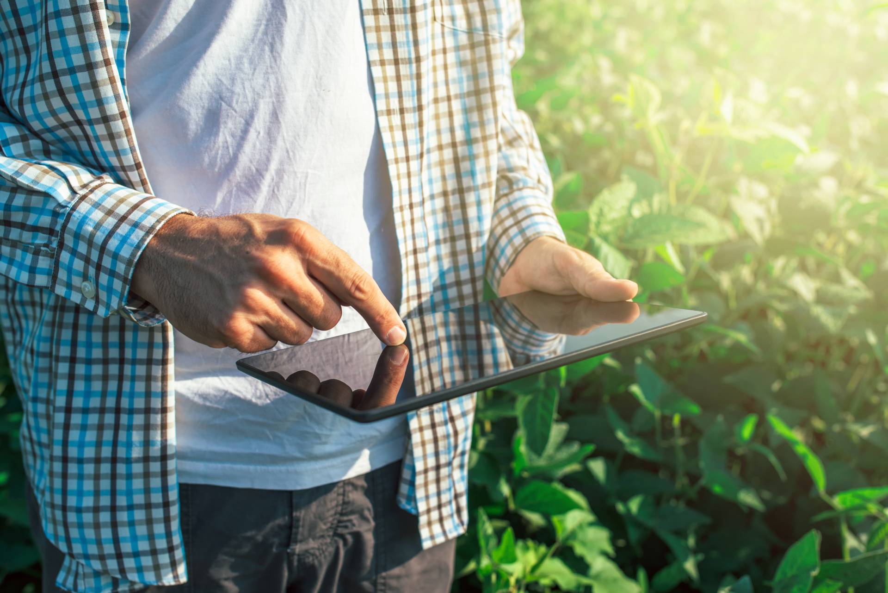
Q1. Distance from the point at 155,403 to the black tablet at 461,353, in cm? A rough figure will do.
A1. 20 centimeters

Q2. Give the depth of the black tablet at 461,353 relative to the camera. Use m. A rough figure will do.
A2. 0.64 meters

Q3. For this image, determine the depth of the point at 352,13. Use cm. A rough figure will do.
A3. 66 centimeters

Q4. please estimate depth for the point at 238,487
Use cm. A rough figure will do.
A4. 68 centimeters

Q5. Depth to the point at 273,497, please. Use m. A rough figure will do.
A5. 0.69 meters

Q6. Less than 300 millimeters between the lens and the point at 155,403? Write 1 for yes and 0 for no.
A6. 0

